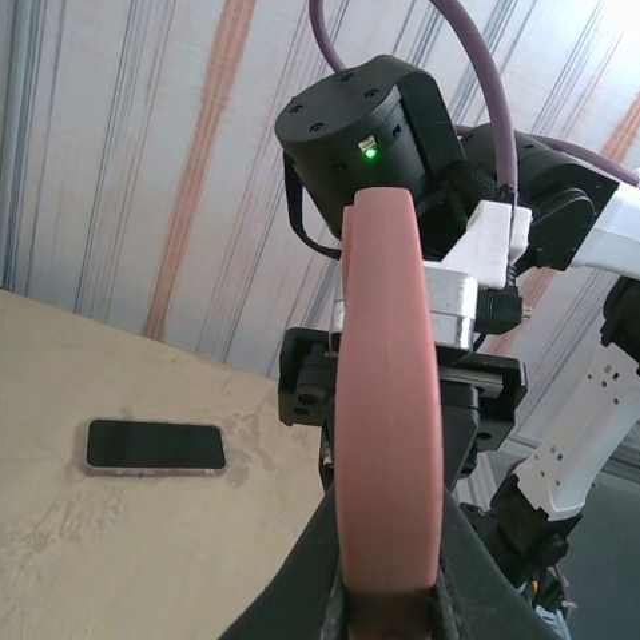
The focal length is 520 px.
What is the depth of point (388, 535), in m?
0.06
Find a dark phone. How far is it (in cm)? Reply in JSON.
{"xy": [122, 446], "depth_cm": 56.1}
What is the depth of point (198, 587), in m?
0.48
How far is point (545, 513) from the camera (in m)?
0.54
